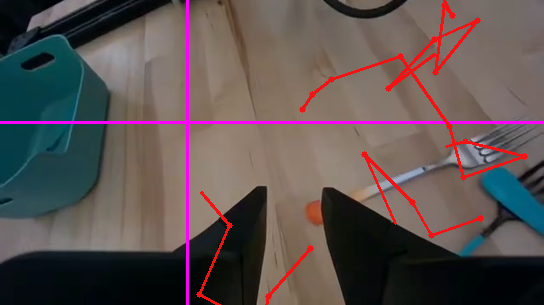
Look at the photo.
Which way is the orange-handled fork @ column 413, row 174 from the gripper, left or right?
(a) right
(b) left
(a)
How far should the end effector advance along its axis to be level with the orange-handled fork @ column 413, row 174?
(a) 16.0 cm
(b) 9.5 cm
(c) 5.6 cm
(b)
